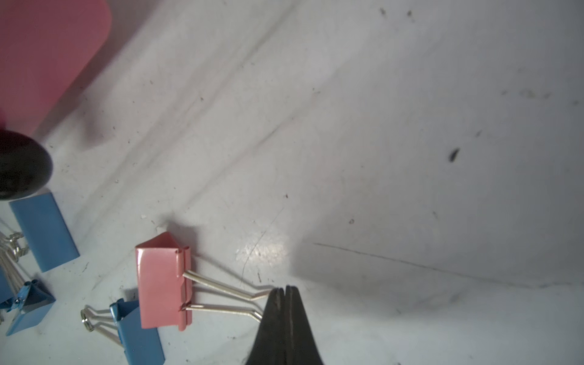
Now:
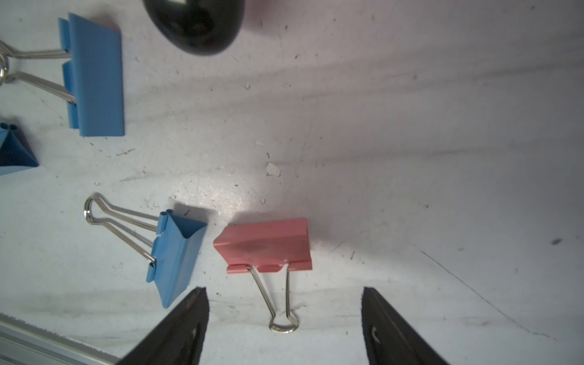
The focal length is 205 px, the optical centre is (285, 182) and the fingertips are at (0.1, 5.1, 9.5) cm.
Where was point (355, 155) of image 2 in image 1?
[203, 186]
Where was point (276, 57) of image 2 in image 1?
[120, 150]
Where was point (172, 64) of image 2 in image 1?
[78, 193]
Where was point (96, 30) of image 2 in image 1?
[31, 200]
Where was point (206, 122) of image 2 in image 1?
[110, 220]
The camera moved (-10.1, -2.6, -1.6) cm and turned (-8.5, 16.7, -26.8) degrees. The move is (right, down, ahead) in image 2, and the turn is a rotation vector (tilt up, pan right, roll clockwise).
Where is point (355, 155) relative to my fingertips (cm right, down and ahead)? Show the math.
Match in image 1: (203, 186)
Lens distortion: small
With the camera's turn undone = (203, 186) rotated by (8.5, -16.7, 26.8) degrees = (138, 93)
Shift in x = 138 − 355 = -217 px
Pixels from centre = 138 − 285 = -147 px
Depth = (focal length × move right − pixels from centre × move ahead) ÷ shift = (205 × (-10.1) − (-147) × (-1.6)) ÷ (-217) = (-2070.5 − 235.2) ÷ (-217) = -2305.7 ÷ (-217) = 10.6 cm
Right of the camera = (x − centre x) × depth ÷ focal length = (355 − 285) × 10.6 ÷ 205 = 3.6 cm
Down from the camera = (y − centre y) × depth ÷ focal length = (155 − 182) × 10.6 ÷ 205 = -1.4 cm
From the fingertips = (right, down, depth) − fingertips = (3.6, -1.4, 10.6) − (0.1, 5.1, 9.5) = (3.5, -6.5, 1.1) cm
Would closing now pinch that exact spot? no
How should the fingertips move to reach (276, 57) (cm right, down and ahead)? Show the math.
Match in image 1: (120, 150)
Lens distortion: small
With the camera's turn undone = (120, 150) rotated by (8.5, -16.7, 26.8) degrees = (30, -22)
Shift in x = 30 − 276 = -246 px
Pixels from centre = 30 − 285 = -255 px
Depth = (focal length × move right − pixels from centre × move ahead) ÷ shift = (205 × (-10.1) − (-255) × (-1.6)) ÷ (-246) = (-2070.5 − 408) ÷ (-246) = -2478.5 ÷ (-246) = 10.1 cm
Right of the camera ≈ -0.4 cm
Down from the camera ≈ -5.8 cm
From the fingertips = (right, down, depth) − fingertips = (-0.4, -5.8, 10.1) − (0.1, 5.1, 9.5) = (-0.5, -10.9, 0.6) cm
Would closing now pinch that exact spot? no
